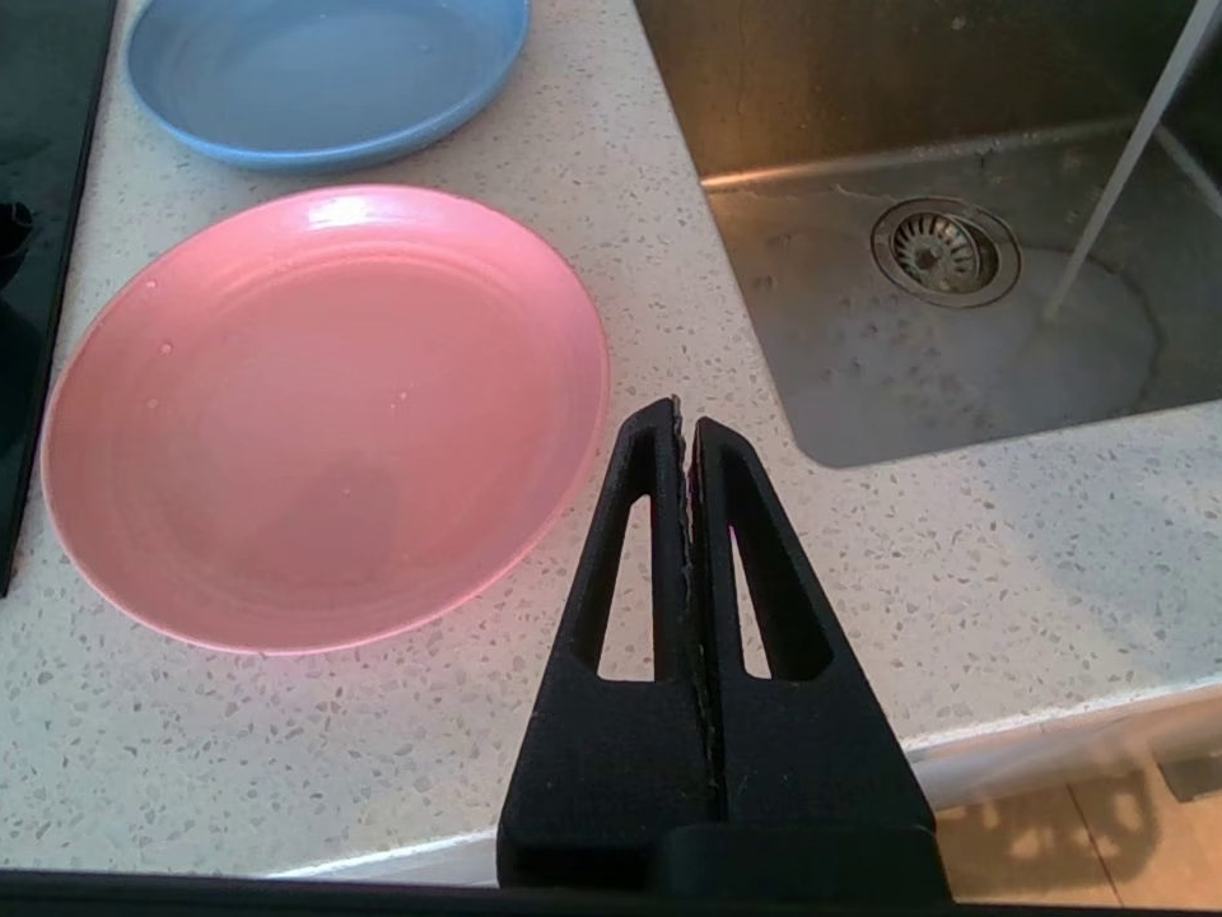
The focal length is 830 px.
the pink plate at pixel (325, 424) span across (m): 0.197
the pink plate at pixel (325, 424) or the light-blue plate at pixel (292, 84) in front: pink plate
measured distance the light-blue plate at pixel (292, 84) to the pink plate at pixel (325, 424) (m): 0.217
